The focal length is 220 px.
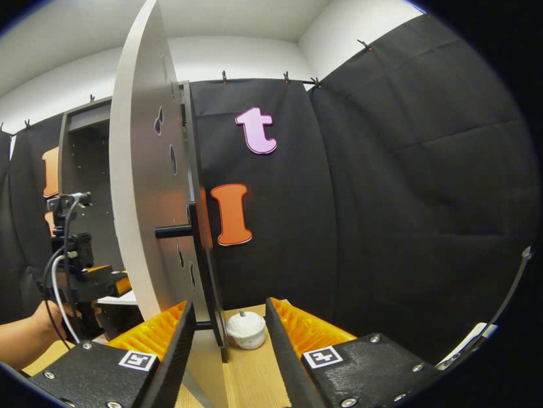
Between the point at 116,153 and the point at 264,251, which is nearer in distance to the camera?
the point at 116,153

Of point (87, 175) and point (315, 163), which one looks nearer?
point (87, 175)

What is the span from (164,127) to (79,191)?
0.448 m

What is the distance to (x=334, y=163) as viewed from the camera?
3.475ft

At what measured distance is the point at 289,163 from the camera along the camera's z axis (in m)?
0.980

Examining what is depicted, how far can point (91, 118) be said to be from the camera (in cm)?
37.2

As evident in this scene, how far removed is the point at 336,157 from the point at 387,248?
563 millimetres

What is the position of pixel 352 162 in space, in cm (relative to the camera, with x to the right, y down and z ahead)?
(40.7, -22.5, 97.6)

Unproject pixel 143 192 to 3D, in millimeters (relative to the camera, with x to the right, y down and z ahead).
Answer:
(-84, -9, 121)

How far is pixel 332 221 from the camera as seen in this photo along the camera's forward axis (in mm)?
1043

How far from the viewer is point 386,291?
2.738ft

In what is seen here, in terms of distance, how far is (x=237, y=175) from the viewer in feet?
2.932

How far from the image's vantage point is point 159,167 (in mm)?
175

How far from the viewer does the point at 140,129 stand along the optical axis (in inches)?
4.80

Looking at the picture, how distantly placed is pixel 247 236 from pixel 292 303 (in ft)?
1.548

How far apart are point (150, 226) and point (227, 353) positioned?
0.651 metres

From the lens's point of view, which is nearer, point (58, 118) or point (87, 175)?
point (87, 175)

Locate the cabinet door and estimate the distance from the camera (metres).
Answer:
(146,181), 0.130 metres
